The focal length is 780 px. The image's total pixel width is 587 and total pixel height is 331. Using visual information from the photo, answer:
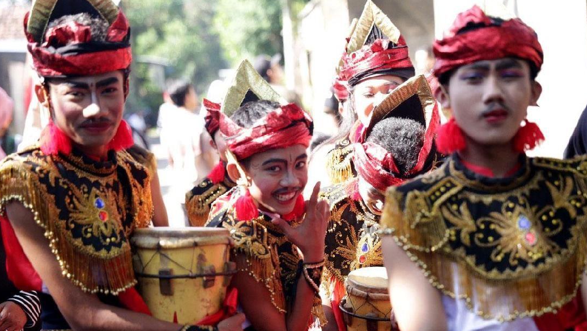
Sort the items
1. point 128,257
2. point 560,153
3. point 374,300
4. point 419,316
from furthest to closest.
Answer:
point 560,153
point 374,300
point 128,257
point 419,316

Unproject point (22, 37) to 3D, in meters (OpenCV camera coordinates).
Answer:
(-8.77, -4.14, 25.17)

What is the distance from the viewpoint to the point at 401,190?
2.75 meters

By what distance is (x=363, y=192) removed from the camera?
432 cm

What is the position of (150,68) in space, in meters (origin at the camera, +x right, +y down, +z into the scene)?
(-12.40, -8.45, 67.47)

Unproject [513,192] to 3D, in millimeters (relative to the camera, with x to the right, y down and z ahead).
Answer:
(773, 94, 2736)

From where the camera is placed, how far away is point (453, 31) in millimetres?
2741

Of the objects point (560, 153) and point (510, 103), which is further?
point (560, 153)

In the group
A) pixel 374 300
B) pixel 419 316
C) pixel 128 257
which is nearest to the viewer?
pixel 419 316

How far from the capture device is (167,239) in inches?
126

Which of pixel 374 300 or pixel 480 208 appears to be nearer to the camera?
pixel 480 208

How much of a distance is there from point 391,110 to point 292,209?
1.10 m

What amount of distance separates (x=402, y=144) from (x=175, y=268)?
5.20ft

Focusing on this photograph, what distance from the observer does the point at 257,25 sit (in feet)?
140

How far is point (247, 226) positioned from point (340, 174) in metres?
1.54

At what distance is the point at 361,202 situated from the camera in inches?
176

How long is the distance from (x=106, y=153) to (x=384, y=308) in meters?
1.59

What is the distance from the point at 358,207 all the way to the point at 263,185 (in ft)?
3.24

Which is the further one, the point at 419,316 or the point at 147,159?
the point at 147,159

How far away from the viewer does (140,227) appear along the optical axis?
142 inches

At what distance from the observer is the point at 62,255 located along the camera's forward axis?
3.11 metres

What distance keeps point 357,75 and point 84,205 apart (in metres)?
2.70

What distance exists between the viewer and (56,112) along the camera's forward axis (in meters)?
3.28
